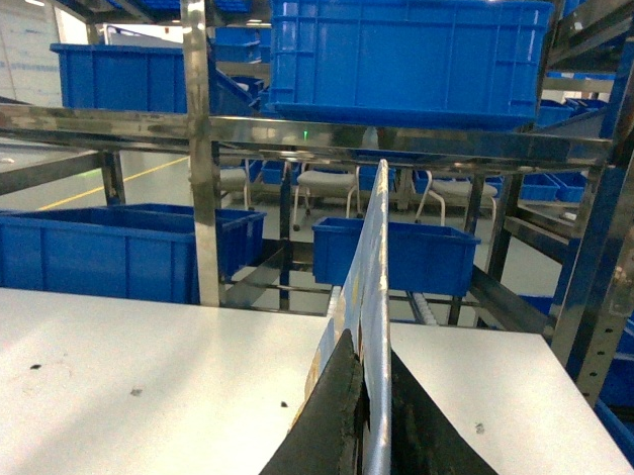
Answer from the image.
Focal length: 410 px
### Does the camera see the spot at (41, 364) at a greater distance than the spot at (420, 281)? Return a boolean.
false

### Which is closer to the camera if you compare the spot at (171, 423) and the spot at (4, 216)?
the spot at (171, 423)

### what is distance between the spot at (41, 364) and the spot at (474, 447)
0.620 m

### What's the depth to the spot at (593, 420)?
0.527 m

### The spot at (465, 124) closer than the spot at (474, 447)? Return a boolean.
false

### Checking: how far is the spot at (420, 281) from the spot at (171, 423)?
0.807 m

